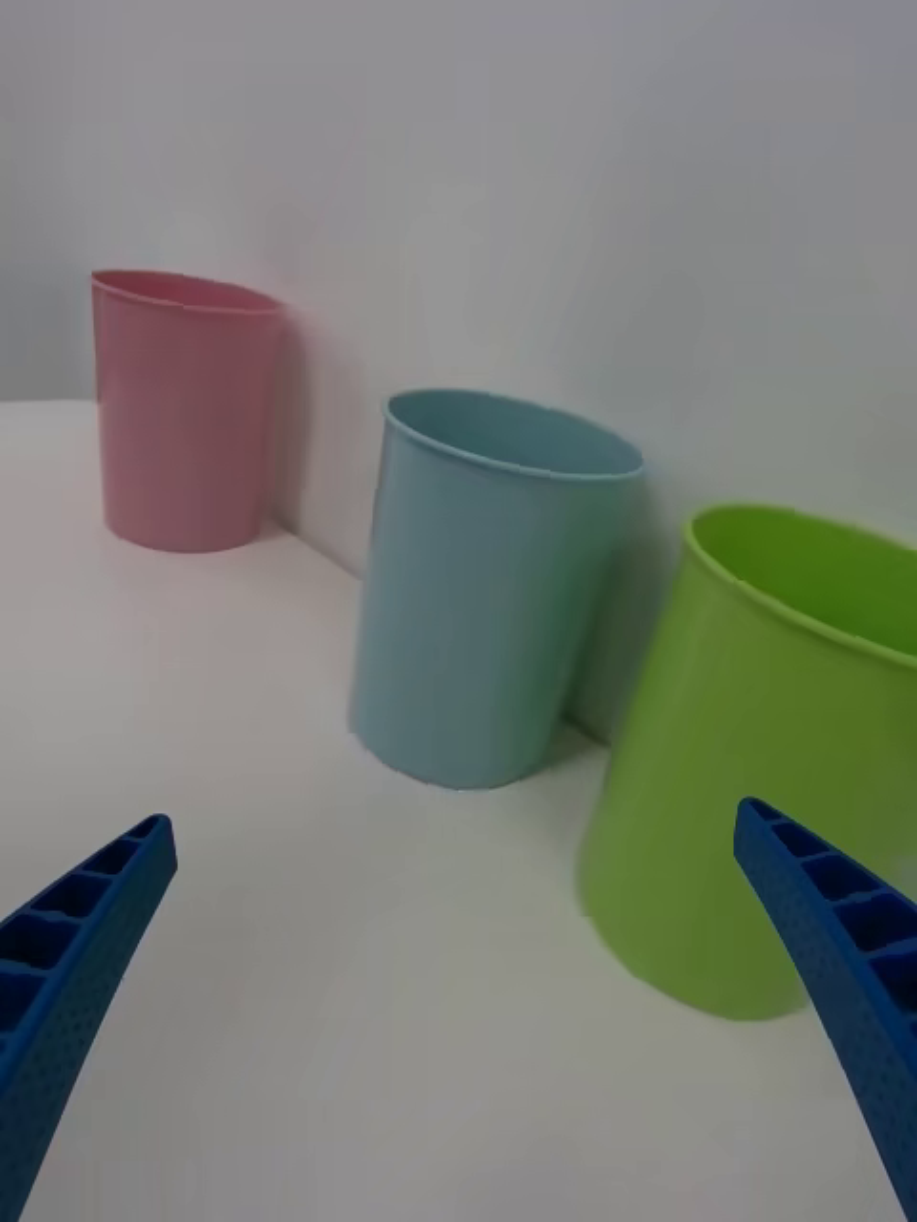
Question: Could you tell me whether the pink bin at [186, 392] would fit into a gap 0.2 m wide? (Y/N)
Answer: Y

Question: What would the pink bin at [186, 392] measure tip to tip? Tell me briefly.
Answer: 0.260 m.

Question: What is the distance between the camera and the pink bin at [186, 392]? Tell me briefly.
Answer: Close to 0.626 m.

